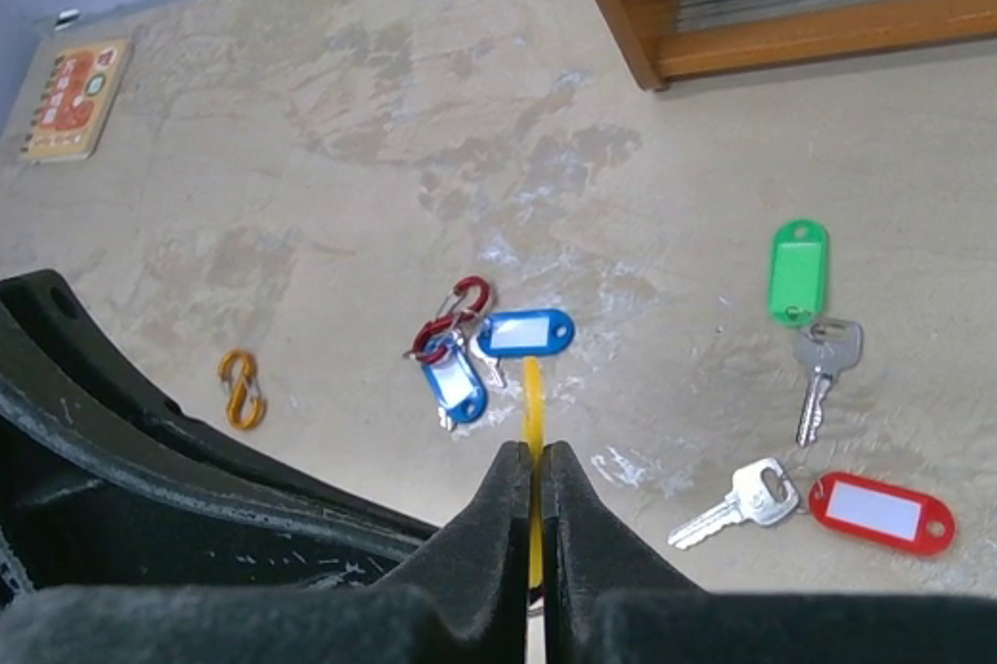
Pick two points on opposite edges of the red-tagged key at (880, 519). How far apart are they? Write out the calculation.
True span ≈ 2.0 cm
Opposite edges: (875, 541), (889, 487)
Span in the image = √((889 − 875)² + (541 − 487)²) = 56 px
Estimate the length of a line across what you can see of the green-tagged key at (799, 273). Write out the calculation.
True span ≈ 2.1 cm
Opposite edges: (772, 271), (825, 275)
Span in the image = √((825 − 772)² + (275 − 271)²) = 53 px
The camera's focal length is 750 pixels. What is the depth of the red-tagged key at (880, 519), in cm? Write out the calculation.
Distance = focal length × true span / span in the image = 750 × 2.0 / 56 = 26.8 cm
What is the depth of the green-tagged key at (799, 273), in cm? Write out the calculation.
Distance = focal length × true span / span in the image = 750 × 2.1 / 53 = 29.7 cm
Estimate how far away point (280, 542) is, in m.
0.149
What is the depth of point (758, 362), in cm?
30.7
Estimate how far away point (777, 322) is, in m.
0.308
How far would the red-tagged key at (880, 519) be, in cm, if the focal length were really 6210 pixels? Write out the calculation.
Distance = focal length × true span / span in the image = 6210 × 2.0 / 56 = 221.8 cm
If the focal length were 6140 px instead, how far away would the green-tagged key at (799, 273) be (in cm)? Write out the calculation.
Distance = focal length × true span / span in the image = 6140 × 2.1 / 53 = 243.3 cm
